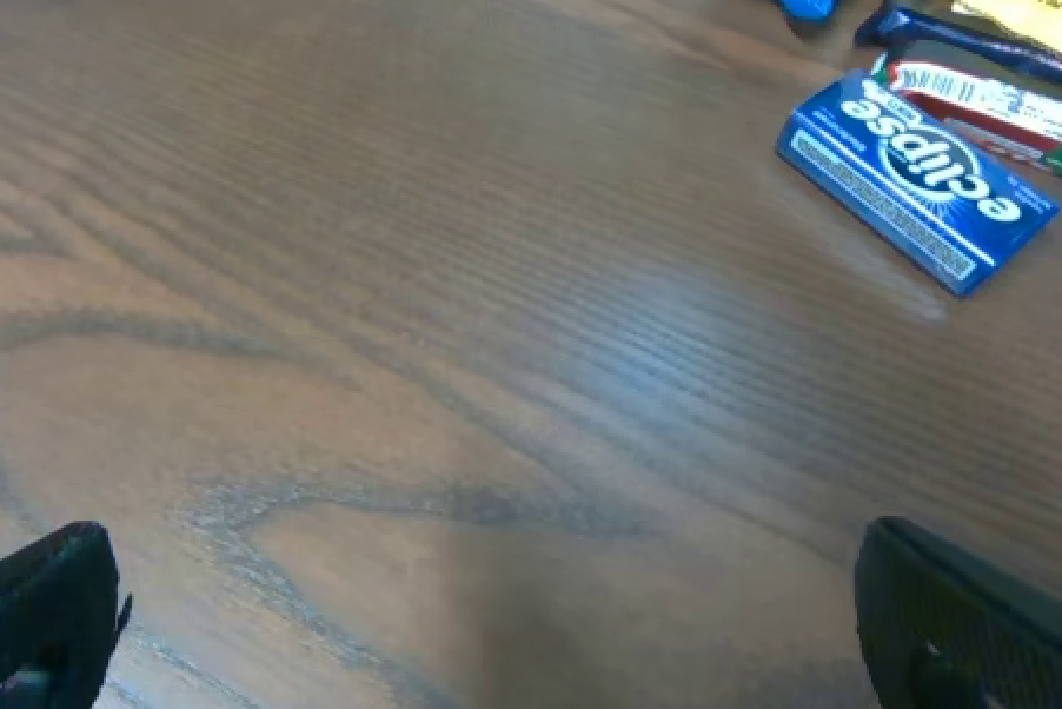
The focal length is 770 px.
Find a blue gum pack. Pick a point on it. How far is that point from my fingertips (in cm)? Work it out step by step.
Where the fingertips would meet: pixel (474, 581), depth: about 9.5 cm
Blue gum pack: pixel (940, 199), depth: about 22.8 cm
Forward = object depth - fingertip depth = 22.8 - 9.5 = 13.3 cm
Right of the fingertips: about 14.0 cm
Down from the fingertips: about -6.5 cm
Distance = sqrt(forward^2 + right^2 + down^2) = sqrt(13.3^2 + 14.0^2 + (-6.5)^2) = 20.4 cm
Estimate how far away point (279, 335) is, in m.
0.22
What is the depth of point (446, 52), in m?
0.29
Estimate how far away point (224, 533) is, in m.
0.19
